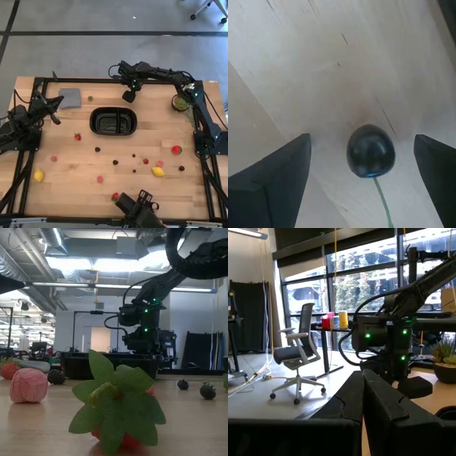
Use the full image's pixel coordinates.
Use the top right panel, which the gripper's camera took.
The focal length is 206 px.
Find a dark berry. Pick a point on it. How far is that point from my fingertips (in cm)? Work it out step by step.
Where the fingertips would meet: at (360, 148), depth ~ 10.9 cm
Dark berry: at (370, 150), depth ~ 9.9 cm
Ahead = object depth - fingertip depth = 9.9 - 10.9 = -1.0 cm
Right of the fingertips ~ 0.4 cm
Down from the fingertips ~ 0.0 cm
Total distance = sqrt(ahead**2 + right**2 + down**2) = sqrt((-1.0)**2 + 0.4**2 + 0.0**2) = 1.1 cm
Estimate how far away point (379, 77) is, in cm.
10.3
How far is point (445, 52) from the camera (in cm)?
10.1
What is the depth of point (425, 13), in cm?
9.6
